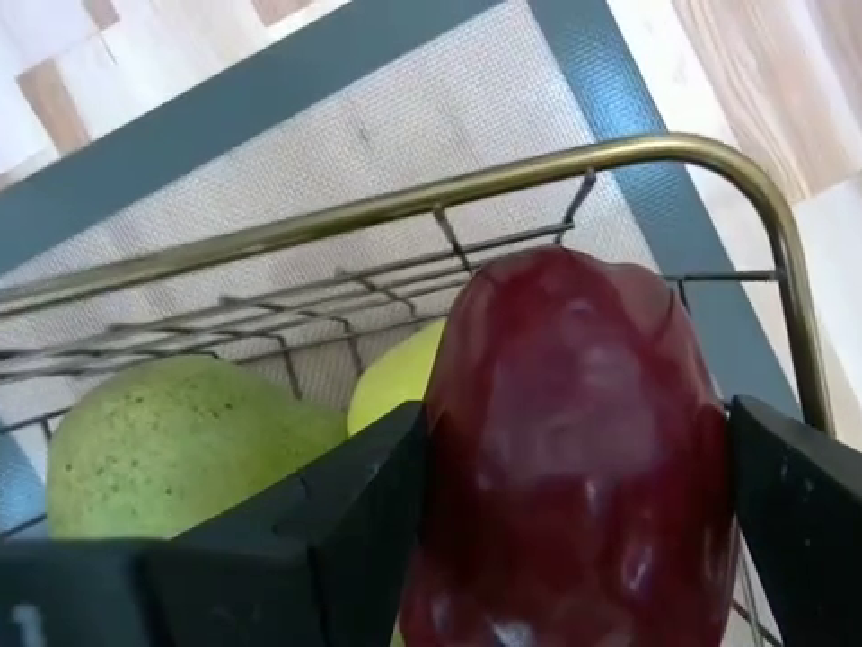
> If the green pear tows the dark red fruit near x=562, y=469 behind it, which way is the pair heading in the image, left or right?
Left.
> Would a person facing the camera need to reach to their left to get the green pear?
No.
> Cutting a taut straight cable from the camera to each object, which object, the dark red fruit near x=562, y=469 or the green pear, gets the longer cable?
The green pear.
